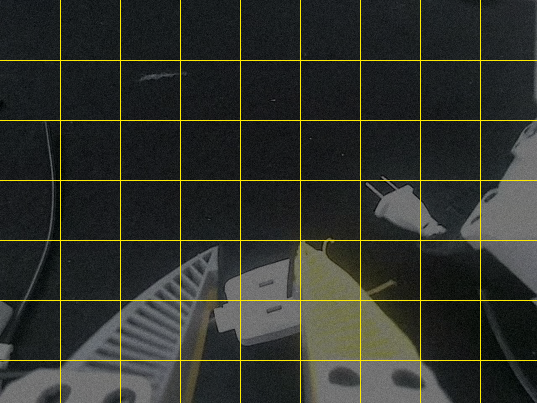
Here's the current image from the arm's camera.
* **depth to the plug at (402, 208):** 184 mm
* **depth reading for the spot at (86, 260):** 192 mm
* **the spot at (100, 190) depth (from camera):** 215 mm
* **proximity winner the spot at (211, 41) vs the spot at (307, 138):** the spot at (307, 138)
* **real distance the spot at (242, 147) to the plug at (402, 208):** 101 mm
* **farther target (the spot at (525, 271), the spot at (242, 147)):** the spot at (242, 147)
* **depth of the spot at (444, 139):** 244 mm
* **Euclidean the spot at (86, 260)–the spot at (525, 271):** 185 mm
